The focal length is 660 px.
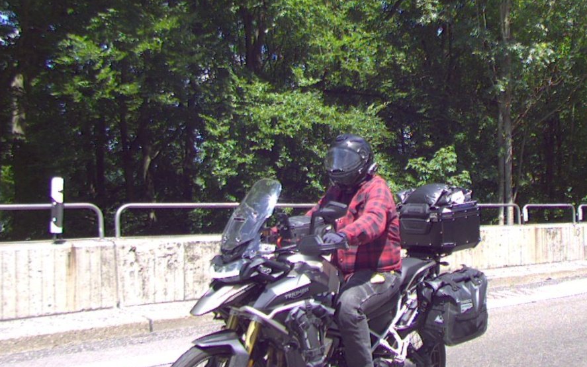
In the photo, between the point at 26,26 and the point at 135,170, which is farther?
the point at 135,170

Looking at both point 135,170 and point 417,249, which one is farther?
point 135,170

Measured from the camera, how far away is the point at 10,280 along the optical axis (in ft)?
21.4

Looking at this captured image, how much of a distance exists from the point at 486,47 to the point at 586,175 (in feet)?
29.9

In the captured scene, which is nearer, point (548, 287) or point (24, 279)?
point (24, 279)

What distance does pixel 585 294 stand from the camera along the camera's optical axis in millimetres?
9430

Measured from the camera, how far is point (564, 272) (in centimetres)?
1140

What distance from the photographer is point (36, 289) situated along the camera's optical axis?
22.0 feet

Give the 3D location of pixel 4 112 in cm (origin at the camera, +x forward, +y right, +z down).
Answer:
(1761, -762, -181)

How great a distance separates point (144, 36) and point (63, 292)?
629cm

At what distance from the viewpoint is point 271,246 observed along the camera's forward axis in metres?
3.63

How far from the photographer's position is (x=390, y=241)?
410 cm

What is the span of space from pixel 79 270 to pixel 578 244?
10.1 metres

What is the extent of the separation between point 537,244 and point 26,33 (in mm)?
10626

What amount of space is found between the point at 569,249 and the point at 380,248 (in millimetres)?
10150

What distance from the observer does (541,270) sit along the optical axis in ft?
36.0

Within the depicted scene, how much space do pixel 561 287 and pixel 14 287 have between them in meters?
7.74

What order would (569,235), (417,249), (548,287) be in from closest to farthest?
(417,249) < (548,287) < (569,235)

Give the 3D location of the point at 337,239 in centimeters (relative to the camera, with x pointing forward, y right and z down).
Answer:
(362, 24, 30)

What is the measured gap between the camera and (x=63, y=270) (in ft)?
22.5

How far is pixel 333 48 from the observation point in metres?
17.0

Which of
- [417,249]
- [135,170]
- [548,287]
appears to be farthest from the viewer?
[135,170]

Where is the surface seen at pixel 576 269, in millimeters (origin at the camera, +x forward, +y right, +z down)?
(11641, 5083, 1477)
